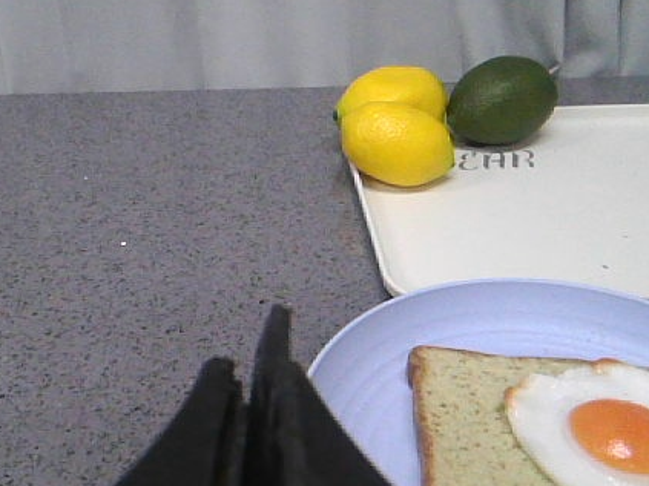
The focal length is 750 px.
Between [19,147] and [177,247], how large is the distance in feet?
0.693

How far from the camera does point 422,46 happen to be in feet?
2.372

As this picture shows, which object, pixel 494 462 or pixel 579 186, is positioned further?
pixel 579 186

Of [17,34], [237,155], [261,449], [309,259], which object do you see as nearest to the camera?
[261,449]

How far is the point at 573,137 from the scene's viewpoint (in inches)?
24.41

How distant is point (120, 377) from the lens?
369 mm

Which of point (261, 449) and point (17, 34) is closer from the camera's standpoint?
point (261, 449)

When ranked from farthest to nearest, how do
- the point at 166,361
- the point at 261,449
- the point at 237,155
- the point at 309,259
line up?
the point at 237,155 > the point at 309,259 > the point at 166,361 > the point at 261,449

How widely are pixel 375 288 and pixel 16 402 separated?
20.4cm

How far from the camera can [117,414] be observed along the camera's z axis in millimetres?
348

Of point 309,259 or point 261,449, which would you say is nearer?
point 261,449

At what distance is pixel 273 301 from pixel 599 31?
1.538ft

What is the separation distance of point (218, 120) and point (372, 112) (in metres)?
0.175

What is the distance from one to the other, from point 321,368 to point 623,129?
0.412 metres

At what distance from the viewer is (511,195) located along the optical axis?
53.8 cm

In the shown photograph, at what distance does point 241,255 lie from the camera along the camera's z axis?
0.468 m

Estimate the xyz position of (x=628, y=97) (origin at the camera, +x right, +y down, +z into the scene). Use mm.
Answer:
(272, -131, 709)

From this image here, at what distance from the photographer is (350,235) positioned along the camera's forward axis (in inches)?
19.27

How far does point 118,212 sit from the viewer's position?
0.509 metres

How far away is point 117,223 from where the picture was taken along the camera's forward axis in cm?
49.7

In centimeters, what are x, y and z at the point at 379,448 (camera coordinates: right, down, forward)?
(2.4, 8.9, 33.0)

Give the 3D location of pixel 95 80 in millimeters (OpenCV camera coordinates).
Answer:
(-214, -153, 693)

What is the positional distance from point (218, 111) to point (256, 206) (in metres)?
0.180
